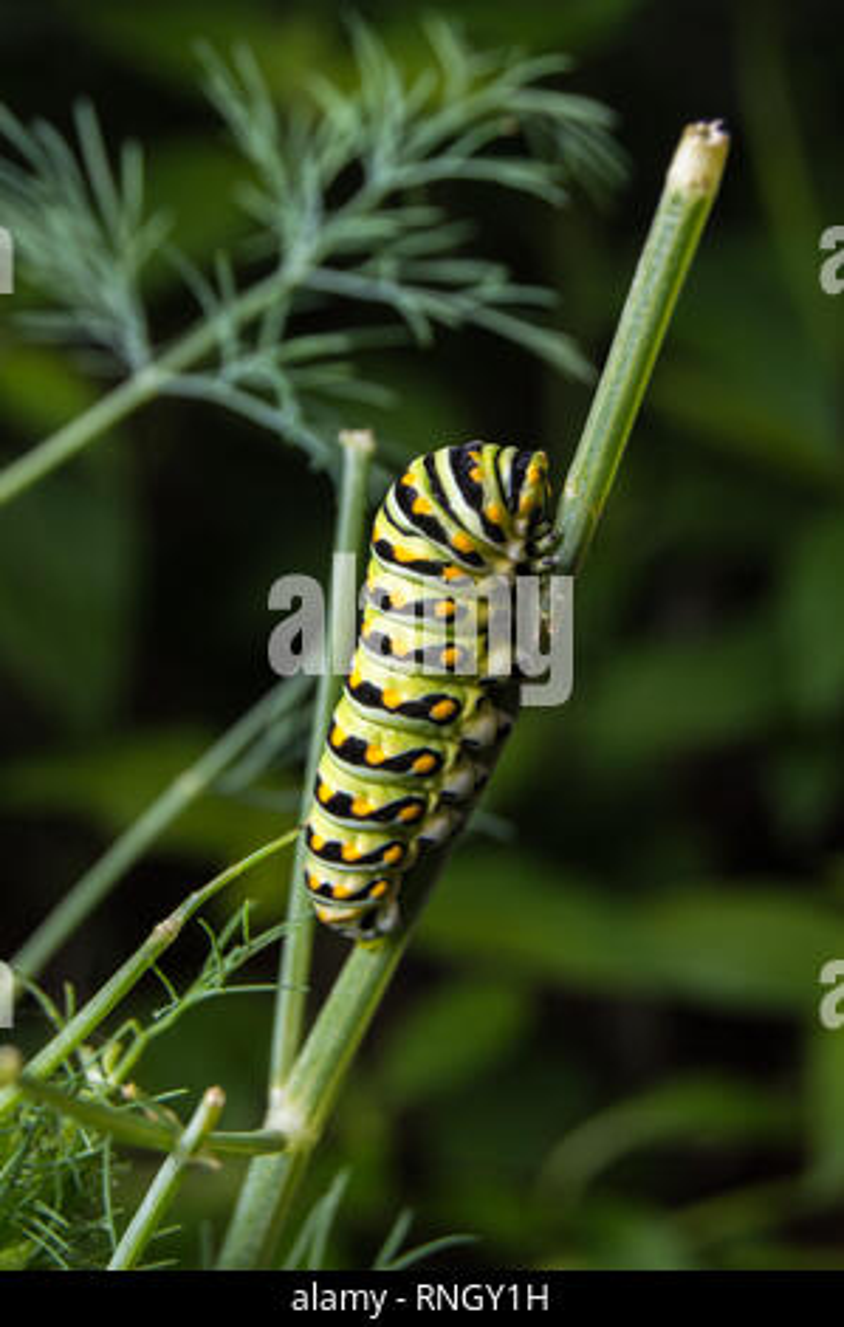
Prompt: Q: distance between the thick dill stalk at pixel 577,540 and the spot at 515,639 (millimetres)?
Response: 16 mm

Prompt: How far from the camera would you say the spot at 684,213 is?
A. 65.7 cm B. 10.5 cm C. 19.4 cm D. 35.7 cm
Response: C

